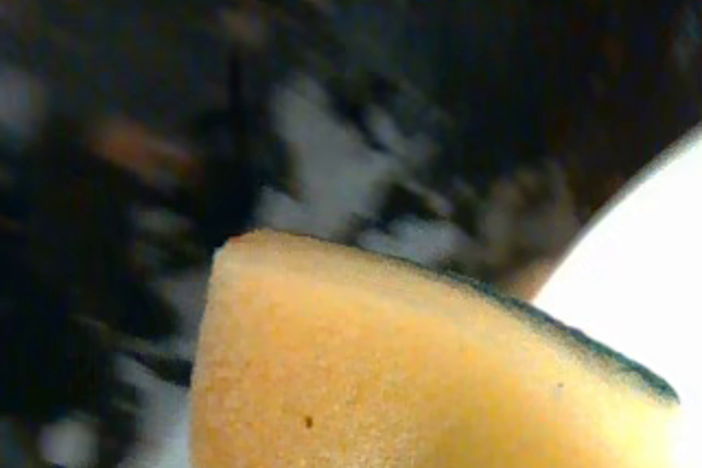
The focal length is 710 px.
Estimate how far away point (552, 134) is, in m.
0.132
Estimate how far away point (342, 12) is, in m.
0.101
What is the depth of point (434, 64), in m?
0.112
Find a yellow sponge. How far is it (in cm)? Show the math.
Pixel: (429, 436)
Edge pixels: (191, 431), (672, 419)
Apparent size = sqrt((672 - 191)^2 + (431 - 419)^2) = 481 px
Actual size: about 5.3 cm
Depth = focal length * actual size / apparent size = 710 * 5.3 / 481 = 7.8 cm
